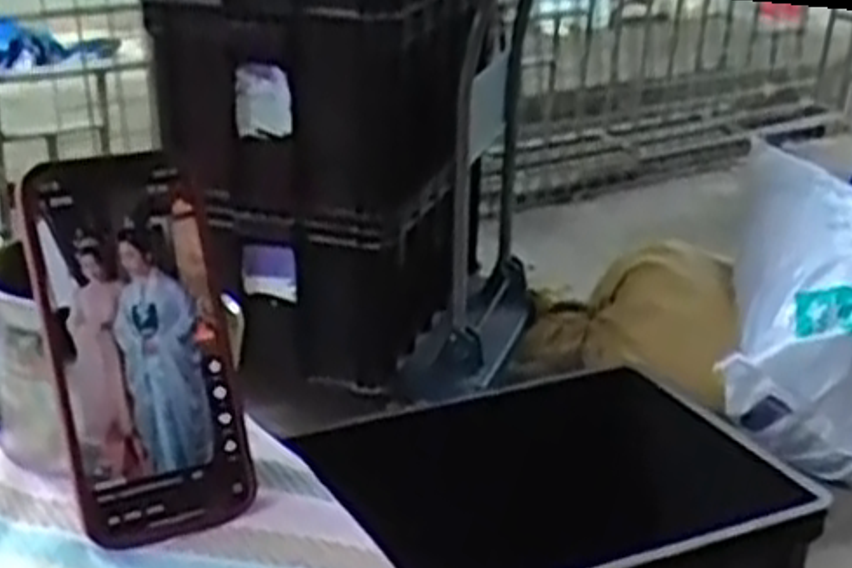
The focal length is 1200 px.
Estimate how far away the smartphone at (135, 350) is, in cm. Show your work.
Edge pixels: (94, 157), (176, 537)
Physical span parallel to the image plane ~ 16.3 cm
Span in pixels = sqrt((176 - 94)**2 + (537 - 157)**2) = 389 px
Distance from the camera = focal length * physical span / span in pixels = 1200 * 16.3 / 389 = 50.3 cm
